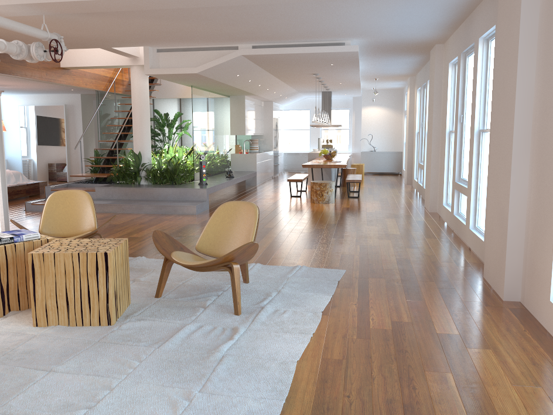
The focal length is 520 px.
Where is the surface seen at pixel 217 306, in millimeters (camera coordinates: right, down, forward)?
(-447, 749, 3936)

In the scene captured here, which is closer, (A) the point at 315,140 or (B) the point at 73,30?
(B) the point at 73,30

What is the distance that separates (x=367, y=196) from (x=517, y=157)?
279 inches

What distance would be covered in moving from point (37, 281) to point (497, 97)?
3864 millimetres

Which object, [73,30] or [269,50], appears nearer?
[73,30]

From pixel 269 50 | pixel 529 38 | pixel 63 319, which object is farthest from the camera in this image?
pixel 269 50

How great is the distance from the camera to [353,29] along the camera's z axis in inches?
278

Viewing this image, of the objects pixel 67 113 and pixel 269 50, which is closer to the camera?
pixel 269 50

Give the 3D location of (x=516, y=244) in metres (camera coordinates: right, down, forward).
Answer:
(1.85, 0.28, 4.01)

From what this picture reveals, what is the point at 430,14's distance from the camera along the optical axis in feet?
20.4

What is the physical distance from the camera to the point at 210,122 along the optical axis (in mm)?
11537

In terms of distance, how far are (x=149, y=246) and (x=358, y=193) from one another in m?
5.63

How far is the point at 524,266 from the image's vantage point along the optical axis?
13.1 feet

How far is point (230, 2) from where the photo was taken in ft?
17.3

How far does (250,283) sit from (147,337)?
4.43 feet

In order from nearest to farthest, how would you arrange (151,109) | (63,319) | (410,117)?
(63,319)
(410,117)
(151,109)

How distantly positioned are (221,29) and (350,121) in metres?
11.3

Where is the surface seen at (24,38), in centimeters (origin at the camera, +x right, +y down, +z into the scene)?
(-371, -248, 762)

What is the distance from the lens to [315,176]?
43.5 ft

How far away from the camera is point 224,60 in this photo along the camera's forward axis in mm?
8155

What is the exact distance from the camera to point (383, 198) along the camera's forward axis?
10583 millimetres

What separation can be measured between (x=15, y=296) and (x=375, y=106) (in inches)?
578

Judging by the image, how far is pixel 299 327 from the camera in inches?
138
